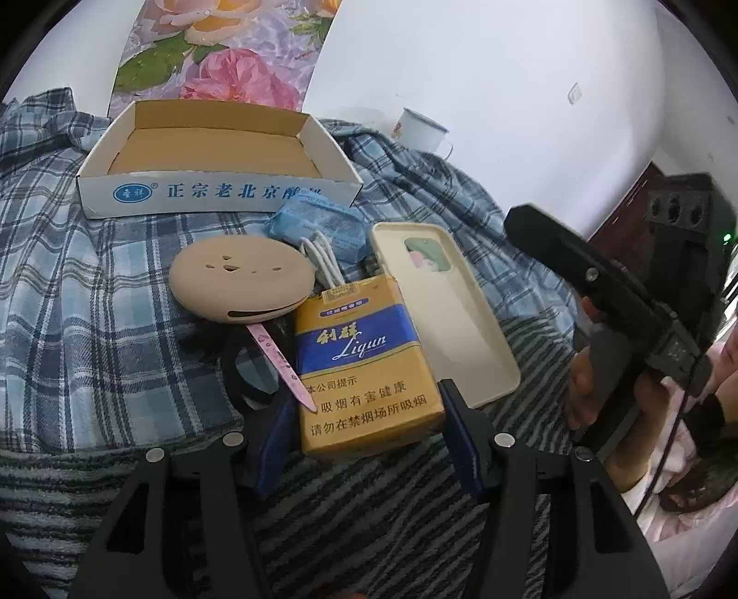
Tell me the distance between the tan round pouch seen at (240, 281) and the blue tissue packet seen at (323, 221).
9.4 cm
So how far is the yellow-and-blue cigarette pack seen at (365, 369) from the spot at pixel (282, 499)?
6.1 cm
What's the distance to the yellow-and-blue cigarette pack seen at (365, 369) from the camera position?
10.8 cm
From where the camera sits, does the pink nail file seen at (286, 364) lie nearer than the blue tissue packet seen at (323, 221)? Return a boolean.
true
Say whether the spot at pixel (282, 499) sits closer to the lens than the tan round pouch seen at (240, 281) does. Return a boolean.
true
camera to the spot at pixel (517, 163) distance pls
87.3 cm
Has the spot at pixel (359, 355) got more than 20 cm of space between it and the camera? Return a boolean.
false
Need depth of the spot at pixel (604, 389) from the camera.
12.9 cm
